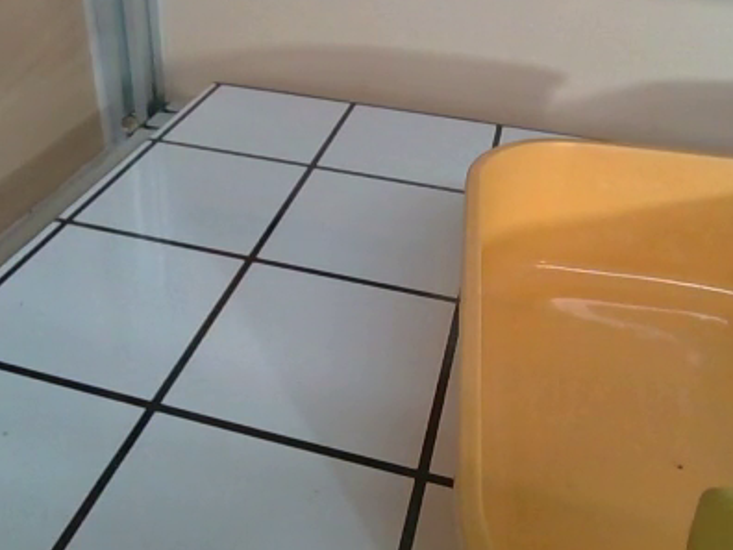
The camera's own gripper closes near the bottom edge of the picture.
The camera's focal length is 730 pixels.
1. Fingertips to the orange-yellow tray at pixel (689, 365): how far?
24.4 centimetres.
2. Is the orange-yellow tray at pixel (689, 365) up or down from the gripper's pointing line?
Down.
